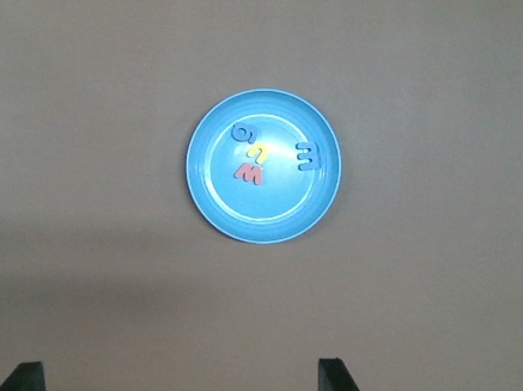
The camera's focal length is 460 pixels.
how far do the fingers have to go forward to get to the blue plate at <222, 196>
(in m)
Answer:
0.45 m
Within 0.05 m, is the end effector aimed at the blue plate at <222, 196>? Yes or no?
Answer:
yes
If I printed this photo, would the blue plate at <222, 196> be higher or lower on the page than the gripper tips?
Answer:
higher
